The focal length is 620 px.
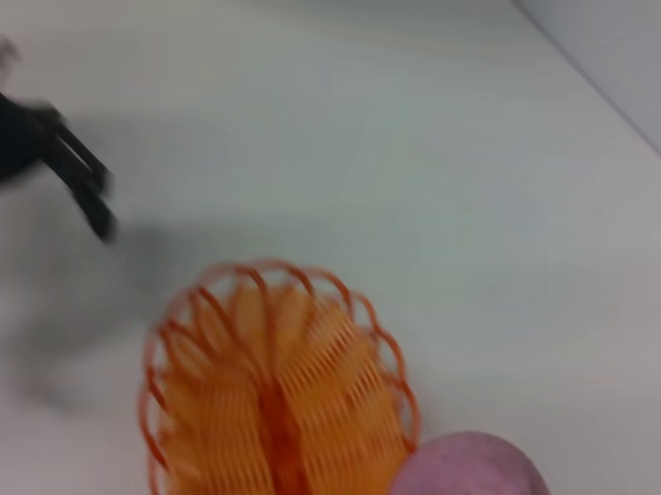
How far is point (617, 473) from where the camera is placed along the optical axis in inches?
12.64

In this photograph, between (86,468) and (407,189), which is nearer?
(86,468)

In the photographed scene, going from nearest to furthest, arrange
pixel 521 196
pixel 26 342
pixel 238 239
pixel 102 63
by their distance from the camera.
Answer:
pixel 26 342
pixel 238 239
pixel 521 196
pixel 102 63

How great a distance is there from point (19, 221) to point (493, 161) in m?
0.353

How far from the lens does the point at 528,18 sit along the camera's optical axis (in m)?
0.708

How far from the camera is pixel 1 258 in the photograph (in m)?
0.397

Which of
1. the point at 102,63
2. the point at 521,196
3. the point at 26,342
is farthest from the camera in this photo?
the point at 102,63

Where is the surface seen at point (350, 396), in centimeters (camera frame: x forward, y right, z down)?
(32.2, 0.7, 7.6)

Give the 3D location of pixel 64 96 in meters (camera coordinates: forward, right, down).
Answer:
(0.530, -0.229, -0.129)

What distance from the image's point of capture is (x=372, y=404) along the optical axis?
0.310 meters

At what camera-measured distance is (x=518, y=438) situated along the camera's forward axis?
13.04 inches

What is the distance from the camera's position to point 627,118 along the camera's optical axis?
1.868 feet

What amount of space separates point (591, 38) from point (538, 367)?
1.284ft

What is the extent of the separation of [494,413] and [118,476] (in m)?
0.195

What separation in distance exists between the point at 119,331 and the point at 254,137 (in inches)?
8.25

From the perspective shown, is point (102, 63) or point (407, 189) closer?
point (407, 189)

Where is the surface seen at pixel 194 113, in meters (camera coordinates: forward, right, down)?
(0.526, -0.119, -0.114)

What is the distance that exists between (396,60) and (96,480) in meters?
0.467

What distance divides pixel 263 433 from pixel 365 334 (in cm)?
7.2

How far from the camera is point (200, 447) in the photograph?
0.993 ft

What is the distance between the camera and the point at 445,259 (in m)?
0.424

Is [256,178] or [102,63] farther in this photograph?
[102,63]

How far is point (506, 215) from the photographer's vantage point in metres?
0.461
